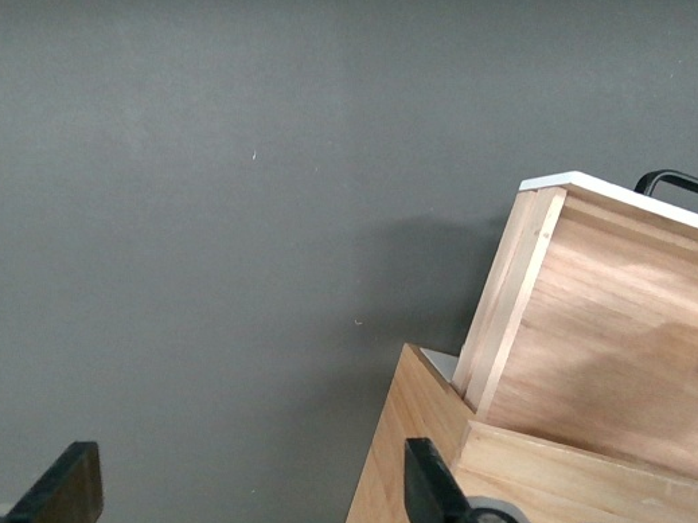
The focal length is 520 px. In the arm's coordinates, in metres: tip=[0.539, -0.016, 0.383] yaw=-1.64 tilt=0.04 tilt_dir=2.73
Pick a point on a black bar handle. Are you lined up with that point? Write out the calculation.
Black bar handle: at (667, 176)
Going straight down, the gripper lands at: (283, 289)
Gap right in the picture ≈ 0.301 m
Gap up in the picture ≈ 0.102 m
Picture right, in the arm's axes = (cos(yaw), sin(yaw)) = (cos(-1.64), sin(-1.64)) = (-0.069, -0.998)
Picture up, in the arm's axes = (-sin(yaw), cos(yaw)) = (0.998, -0.069)
Move = gap right × picture right + gap up × picture up = 0.301 × (-0.069, -0.998) + 0.102 × (0.998, -0.069) = (0.081, -0.307) m
New position = tip + move = (0.539, -0.016) + (0.081, -0.307) = (0.620, -0.323) m
Length of the move = √(0.081² + (-0.307)²) = 0.318 m
Lined up (within 0.02 m)? 0.318 ≥ 0.02, so no
